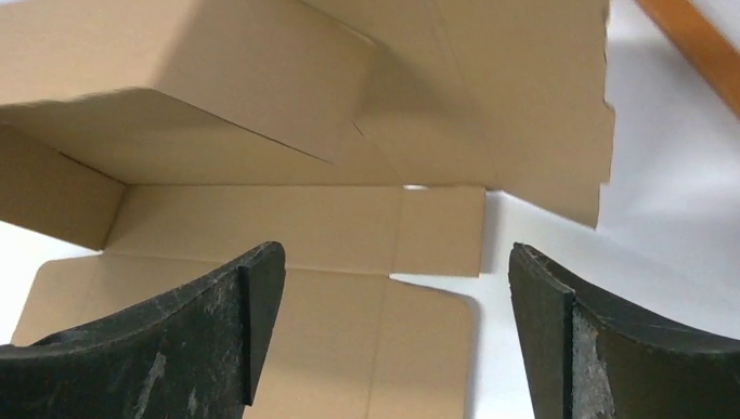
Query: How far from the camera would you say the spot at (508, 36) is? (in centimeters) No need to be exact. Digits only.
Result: 15
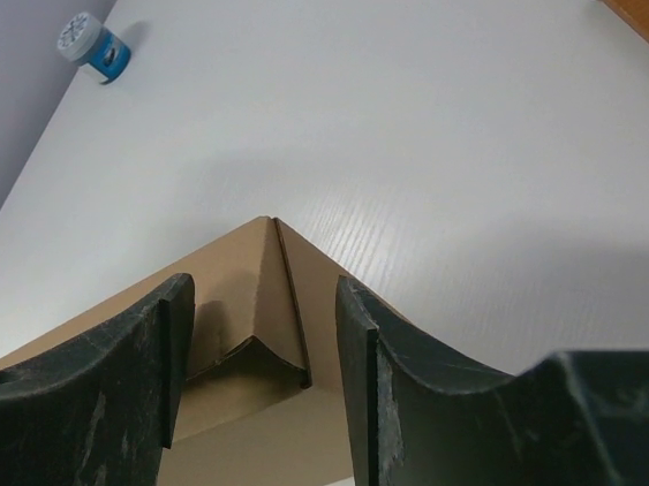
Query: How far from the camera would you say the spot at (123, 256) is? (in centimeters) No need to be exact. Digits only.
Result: 48
